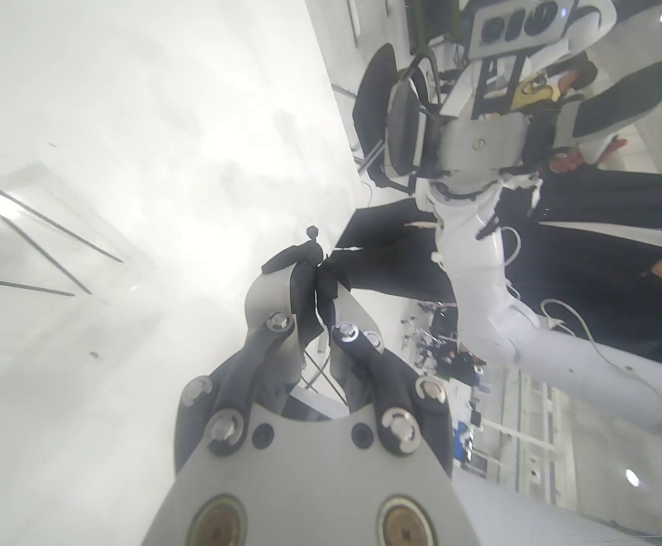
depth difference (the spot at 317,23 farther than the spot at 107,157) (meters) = 1.154
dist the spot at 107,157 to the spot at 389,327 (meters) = 3.177
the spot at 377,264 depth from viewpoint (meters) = 0.678
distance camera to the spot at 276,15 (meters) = 0.312
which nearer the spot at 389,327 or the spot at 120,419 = spot at 120,419
